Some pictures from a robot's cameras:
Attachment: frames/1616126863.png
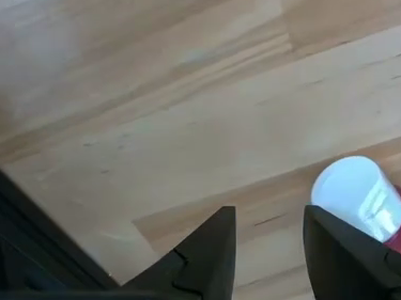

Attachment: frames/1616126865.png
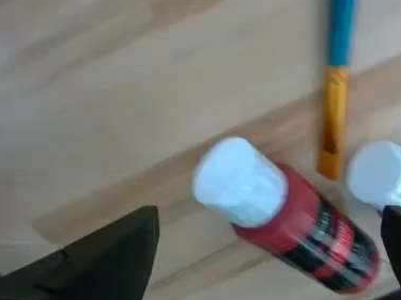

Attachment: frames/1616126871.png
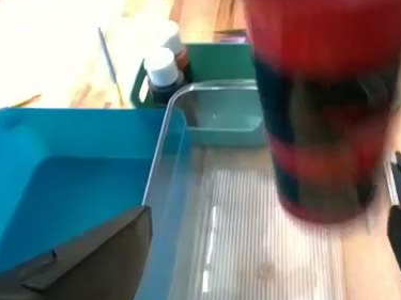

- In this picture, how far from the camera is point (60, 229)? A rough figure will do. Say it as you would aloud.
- Thirty-four centimetres.
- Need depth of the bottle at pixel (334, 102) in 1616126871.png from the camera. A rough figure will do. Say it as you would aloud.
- Seven centimetres.
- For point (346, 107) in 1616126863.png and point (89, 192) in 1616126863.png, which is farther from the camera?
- Point (89, 192) in 1616126863.png.
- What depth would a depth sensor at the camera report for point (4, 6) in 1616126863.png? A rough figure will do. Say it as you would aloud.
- Ten centimetres.
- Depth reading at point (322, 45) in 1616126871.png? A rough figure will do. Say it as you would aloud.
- Six centimetres.
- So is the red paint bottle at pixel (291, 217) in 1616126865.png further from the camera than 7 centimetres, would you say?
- Yes.
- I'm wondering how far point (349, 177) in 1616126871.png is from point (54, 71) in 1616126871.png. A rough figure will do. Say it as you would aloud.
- Forty-eight centimetres.
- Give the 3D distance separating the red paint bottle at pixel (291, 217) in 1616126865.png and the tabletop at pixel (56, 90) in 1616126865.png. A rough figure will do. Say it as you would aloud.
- Nine centimetres.
